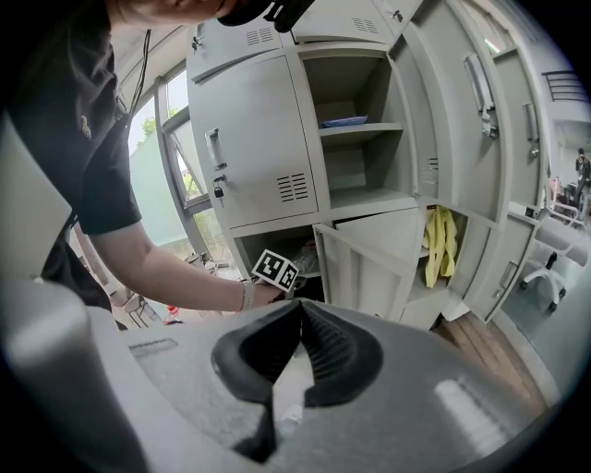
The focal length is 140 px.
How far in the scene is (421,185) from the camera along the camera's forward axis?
0.286m

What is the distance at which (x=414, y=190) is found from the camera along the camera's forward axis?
1.031 feet

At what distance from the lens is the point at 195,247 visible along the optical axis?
50.94 inches

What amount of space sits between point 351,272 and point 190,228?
1560 millimetres

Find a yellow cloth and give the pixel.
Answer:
(442, 243)

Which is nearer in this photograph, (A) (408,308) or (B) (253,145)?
(B) (253,145)

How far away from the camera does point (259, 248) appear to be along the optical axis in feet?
1.905

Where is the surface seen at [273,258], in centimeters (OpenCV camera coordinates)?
(-5.6, 5.9, 31.2)

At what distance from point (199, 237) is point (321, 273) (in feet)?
4.757

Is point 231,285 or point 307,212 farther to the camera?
point 307,212

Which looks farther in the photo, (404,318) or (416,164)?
(404,318)

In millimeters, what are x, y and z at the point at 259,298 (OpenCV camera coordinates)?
(-89, 153, 299)

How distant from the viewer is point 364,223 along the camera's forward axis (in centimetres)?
33.6

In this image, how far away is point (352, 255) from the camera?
0.252 meters

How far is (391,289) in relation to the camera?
18.6cm

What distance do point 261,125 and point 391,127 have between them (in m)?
0.355

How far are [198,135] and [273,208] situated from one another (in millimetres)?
300

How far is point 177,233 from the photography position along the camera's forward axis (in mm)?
1309
